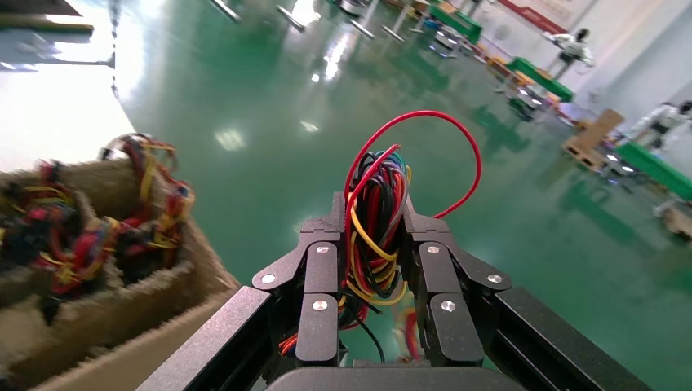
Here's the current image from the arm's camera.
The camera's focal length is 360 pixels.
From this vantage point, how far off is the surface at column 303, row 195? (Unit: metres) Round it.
2.1m
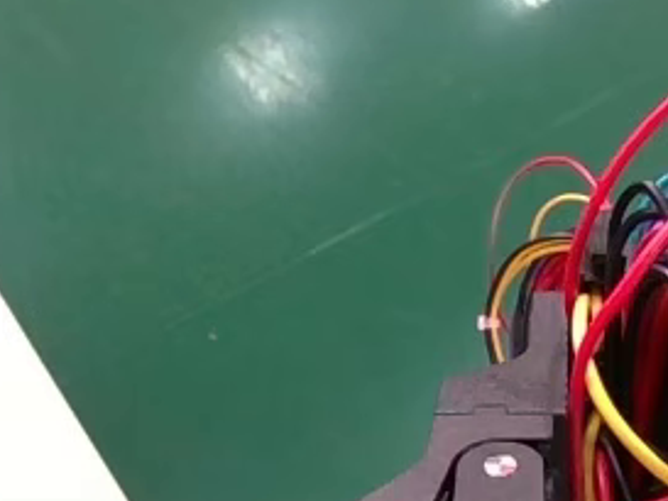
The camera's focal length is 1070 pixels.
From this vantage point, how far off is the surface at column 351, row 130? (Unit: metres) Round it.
1.8m
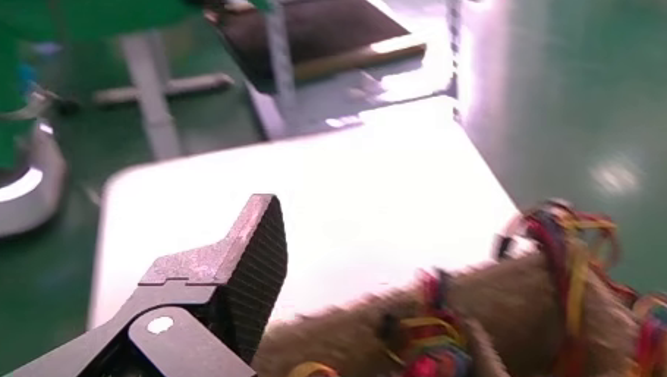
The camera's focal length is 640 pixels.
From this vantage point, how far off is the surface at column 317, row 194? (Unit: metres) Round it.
1.0m
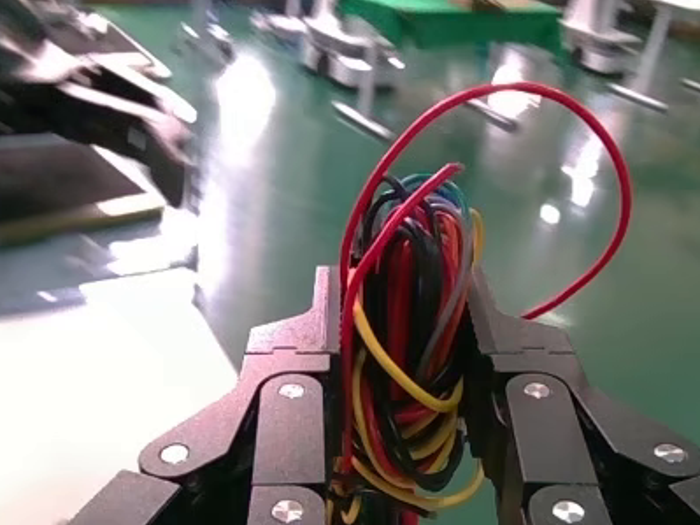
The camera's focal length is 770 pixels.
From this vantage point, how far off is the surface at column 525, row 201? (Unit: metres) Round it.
3.5m
